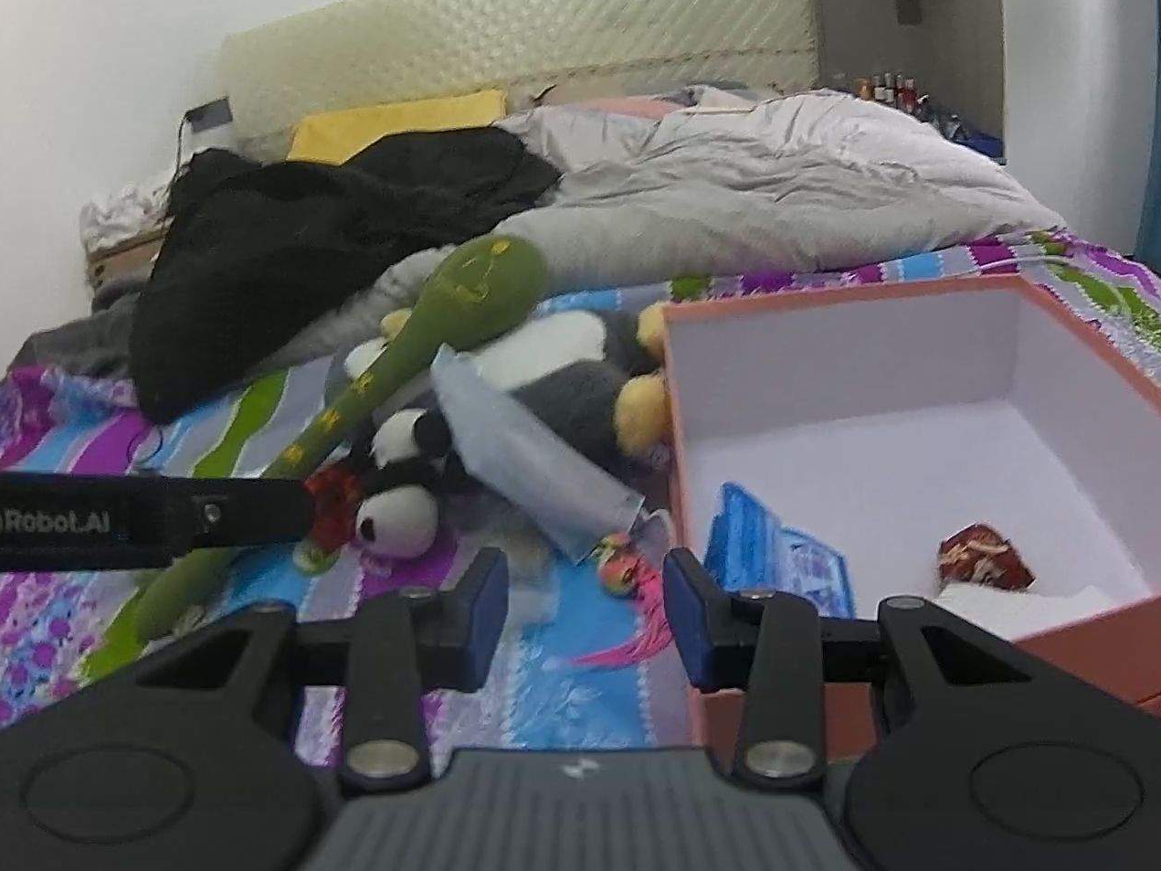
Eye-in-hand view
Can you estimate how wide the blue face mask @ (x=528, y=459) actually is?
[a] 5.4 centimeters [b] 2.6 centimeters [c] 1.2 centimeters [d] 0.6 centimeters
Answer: a
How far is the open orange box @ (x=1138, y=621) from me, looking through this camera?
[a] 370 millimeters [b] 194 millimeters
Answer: b
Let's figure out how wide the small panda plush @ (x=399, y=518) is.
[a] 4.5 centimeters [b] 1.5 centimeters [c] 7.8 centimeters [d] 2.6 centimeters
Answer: c
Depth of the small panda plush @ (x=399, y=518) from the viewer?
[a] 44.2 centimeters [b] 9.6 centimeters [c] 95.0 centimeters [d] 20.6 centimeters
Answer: a
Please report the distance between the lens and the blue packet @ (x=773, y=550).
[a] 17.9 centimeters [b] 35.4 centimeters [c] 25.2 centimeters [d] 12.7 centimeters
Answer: b
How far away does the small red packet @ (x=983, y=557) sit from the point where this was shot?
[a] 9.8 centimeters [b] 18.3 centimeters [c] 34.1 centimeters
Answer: c
